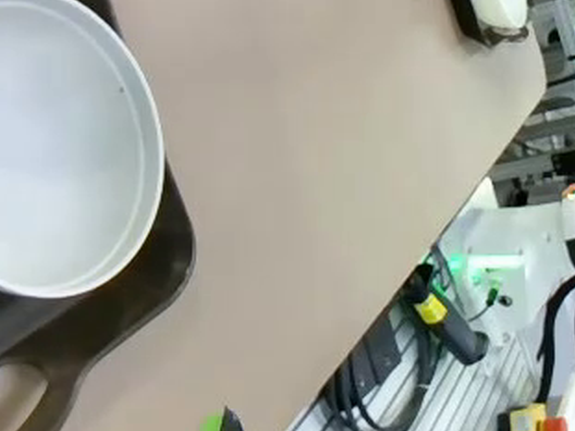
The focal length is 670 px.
Tell me: the point at (193, 420) or the bowl @ (26, 139), which is nearer the camera?
the bowl @ (26, 139)

Please tell me the depth of the point at (481, 119) as seen from the camera.
778 mm

closer one? the point at (228, 135) / the point at (122, 346)
the point at (122, 346)

Is the distance from the camera to the point at (226, 317) smaller than the distance from the camera to the point at (135, 113)?
no

